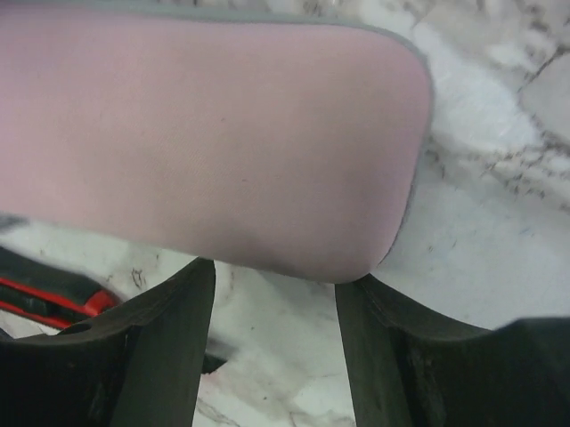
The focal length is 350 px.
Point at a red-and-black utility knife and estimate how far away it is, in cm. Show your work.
Position in the image: (54, 297)
Endpoints: (43, 323), (61, 270)
Size in pixels = sqrt((61 - 43)**2 + (323 - 270)**2) = 56 px
Real size ~ 3.1 cm
Distance from the camera = focal length * real size / size in pixels = 350 * 3.1 / 56 = 19.4 cm
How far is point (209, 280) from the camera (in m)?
0.14
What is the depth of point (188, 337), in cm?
10.8
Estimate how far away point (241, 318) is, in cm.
18.3
